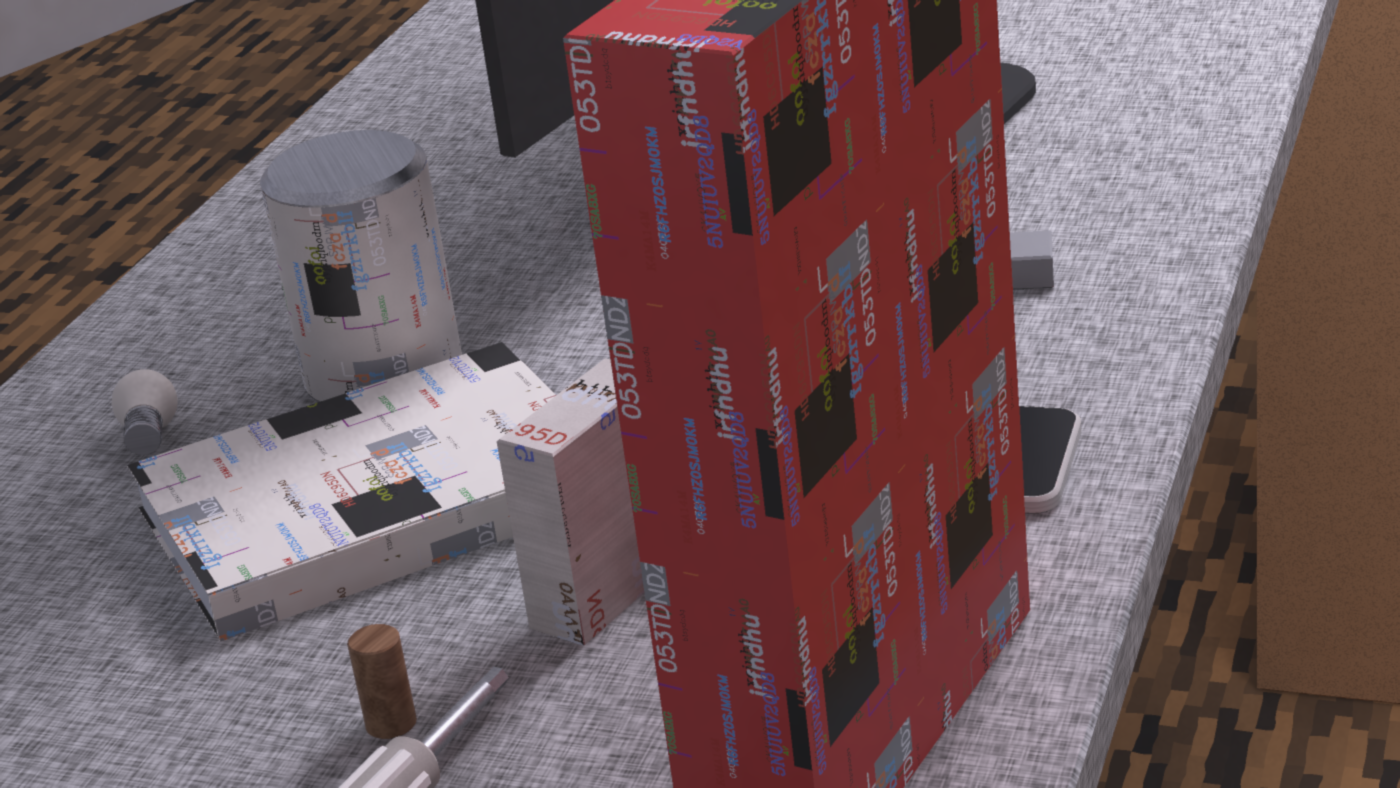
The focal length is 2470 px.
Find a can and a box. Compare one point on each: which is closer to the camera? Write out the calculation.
Can: pixel (359, 259), depth ≈ 107.6 cm
Box: pixel (572, 510), depth ≈ 91.4 cm
Compare the depths: 91.4 < 107.6
Answer: box
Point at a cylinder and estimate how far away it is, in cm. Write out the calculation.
Position in the image: (382, 681)
Opposite edges: (369, 625), (394, 737)
Span in pixels = √((394 − 369)² + (737 − 625)²) = 115 px
Real span ≈ 4.3 cm
Distance = focal length × real span ÷ span in pixels = 2470 × 4.3 ÷ 115 = 92.4 cm
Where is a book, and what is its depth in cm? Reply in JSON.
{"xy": [340, 490], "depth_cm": 101.7}
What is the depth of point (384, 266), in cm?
108.1
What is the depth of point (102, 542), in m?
1.045
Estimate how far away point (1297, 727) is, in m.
2.297
